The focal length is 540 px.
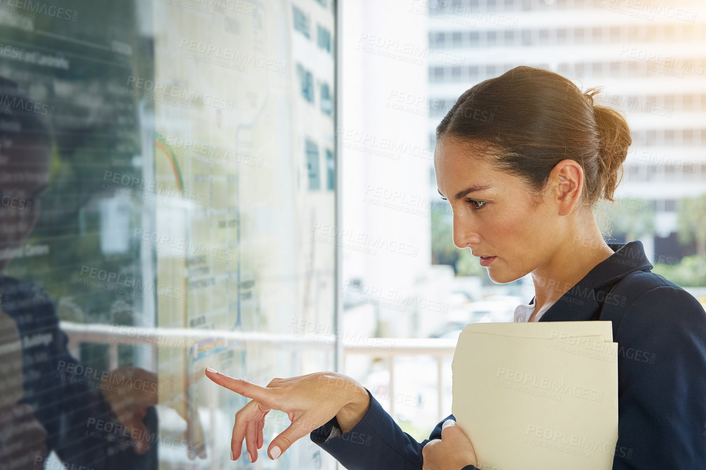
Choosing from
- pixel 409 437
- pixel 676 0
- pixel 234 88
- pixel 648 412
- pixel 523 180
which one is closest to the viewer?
pixel 648 412

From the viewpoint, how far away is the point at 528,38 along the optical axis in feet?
41.2

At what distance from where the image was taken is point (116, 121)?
2.72 feet

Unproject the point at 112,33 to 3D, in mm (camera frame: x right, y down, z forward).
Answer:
(-357, -300, 826)

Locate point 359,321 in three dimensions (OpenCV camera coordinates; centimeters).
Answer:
(10, 141, 883)

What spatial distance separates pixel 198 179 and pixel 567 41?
516 inches

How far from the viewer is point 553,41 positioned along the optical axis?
1240cm

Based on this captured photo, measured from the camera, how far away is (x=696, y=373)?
1.86ft

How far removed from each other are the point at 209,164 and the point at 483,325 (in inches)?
24.3

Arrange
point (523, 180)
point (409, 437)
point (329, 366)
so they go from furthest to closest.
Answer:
point (329, 366)
point (409, 437)
point (523, 180)

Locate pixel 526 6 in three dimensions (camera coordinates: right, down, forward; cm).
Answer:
(404, -531, 1266)

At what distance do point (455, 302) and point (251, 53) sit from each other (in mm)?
11407

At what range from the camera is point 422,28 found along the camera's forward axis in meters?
11.1

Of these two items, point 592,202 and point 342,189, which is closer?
point 592,202

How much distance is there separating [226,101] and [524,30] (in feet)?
42.4

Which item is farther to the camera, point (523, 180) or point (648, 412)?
point (523, 180)

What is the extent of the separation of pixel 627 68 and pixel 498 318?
24.2ft

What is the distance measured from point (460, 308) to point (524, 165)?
1118 cm

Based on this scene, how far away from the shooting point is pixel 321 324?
5.07 feet

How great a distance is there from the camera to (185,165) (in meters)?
0.98

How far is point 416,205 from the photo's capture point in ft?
25.3

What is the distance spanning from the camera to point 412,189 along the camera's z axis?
11.6 m

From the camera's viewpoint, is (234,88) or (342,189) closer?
(234,88)
